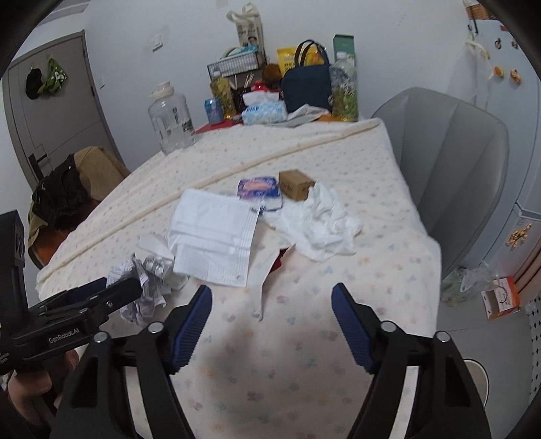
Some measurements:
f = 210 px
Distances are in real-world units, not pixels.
### How far are point (307,328) and point (272,88) from each other?
My estimate is 1002 mm.

### Point (347,81) is how far from the camera?
Roughly 460 mm.

### Point (307,328) — depth?
Looks like 157 mm.

### Can you tell how far point (272,88) is from the camera?
It's about 815 mm away.

### Are the camera and point (168,195) separated by more than 200 mm?
yes

### Tell me the distance from the camera to point (270,106).
Around 568 mm.

### What's the camera depth reading for point (175,140)?
Maybe 524 mm.

